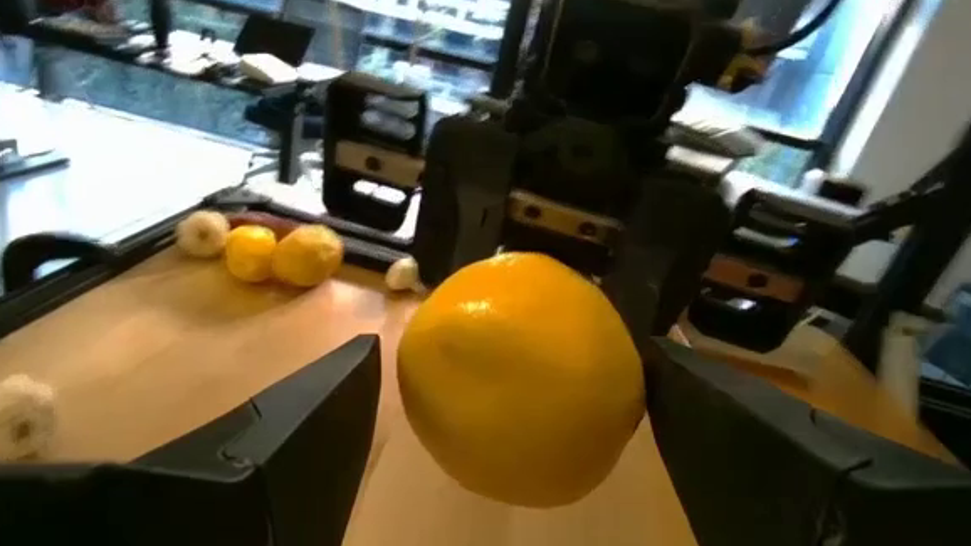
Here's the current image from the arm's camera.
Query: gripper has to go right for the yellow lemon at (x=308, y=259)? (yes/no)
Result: no
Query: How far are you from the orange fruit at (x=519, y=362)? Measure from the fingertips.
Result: 0.6in
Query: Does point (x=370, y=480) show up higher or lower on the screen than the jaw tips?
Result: lower
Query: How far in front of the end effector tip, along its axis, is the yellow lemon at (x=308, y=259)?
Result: 15.8in
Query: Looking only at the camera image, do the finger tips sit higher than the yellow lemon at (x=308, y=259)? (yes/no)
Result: no
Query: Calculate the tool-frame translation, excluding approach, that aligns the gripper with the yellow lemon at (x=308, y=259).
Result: 6.4in to the left and 4.6in down
